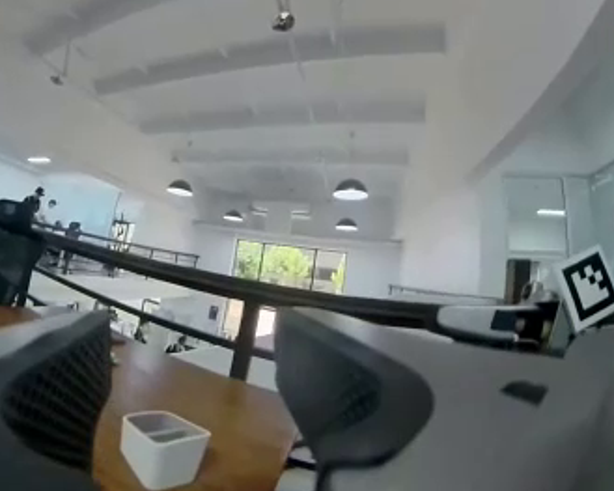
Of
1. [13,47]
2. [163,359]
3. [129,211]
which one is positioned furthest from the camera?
[129,211]

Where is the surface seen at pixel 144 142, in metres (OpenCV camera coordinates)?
(-3.276, -2.082, 4.871)

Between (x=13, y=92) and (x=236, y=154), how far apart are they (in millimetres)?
4295

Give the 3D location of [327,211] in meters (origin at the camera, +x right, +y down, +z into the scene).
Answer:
(0.450, -0.708, 6.319)

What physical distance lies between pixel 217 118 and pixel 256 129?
0.752 metres

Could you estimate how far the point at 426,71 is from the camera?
11.258 feet

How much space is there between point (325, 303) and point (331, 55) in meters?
3.161

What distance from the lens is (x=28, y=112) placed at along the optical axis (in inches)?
95.81

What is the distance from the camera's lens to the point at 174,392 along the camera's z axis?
60.5 cm

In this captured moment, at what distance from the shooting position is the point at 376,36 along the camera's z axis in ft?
9.562

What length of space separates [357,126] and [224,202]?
3159mm

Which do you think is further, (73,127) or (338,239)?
(338,239)

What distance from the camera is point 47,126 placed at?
2.816 m

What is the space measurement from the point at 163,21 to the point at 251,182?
13.539 ft

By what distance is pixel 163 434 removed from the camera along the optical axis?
0.385 meters

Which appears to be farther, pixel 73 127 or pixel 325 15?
pixel 73 127

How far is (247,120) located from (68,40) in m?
3.152

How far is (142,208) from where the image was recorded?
15.668ft

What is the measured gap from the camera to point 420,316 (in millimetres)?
882

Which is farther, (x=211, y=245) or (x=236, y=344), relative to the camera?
(x=211, y=245)

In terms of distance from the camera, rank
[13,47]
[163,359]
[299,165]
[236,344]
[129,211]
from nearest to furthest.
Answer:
[163,359]
[236,344]
[13,47]
[129,211]
[299,165]

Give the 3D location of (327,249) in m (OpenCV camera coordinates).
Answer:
(0.423, 0.079, 6.196)

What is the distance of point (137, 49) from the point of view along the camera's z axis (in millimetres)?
2665
